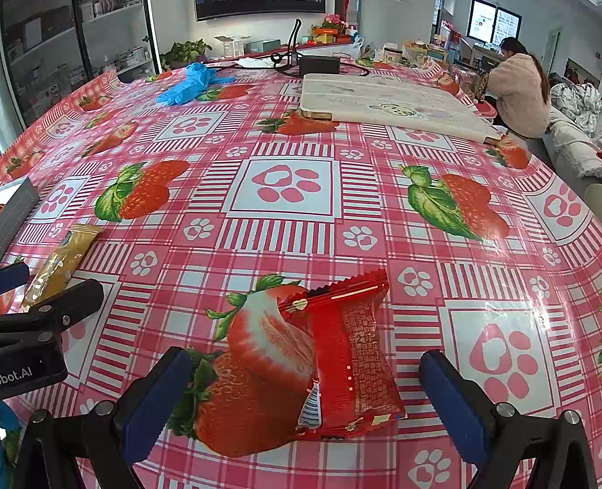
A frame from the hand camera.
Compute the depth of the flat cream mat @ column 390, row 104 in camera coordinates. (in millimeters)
Roughly 284 millimetres.
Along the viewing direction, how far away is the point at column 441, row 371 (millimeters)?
Roughly 82 millimetres.
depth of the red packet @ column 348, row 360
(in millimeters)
The depth is 84 millimetres.
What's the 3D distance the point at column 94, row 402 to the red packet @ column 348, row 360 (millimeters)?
Estimated: 124 millimetres.
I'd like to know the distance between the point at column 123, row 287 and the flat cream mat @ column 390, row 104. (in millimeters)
Best guess: 320 millimetres.
